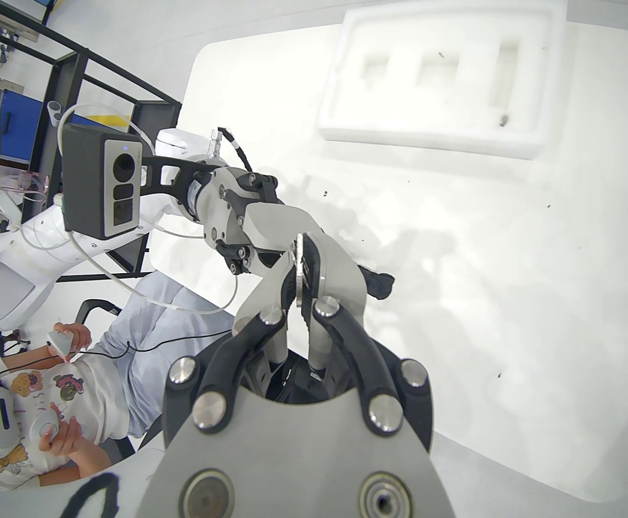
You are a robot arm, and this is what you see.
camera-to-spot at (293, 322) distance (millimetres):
436
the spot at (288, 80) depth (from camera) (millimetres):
455
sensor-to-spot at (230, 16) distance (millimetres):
1374
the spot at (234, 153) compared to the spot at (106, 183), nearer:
spot at (106, 183)
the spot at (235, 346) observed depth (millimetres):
72
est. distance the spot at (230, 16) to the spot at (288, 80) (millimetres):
1509
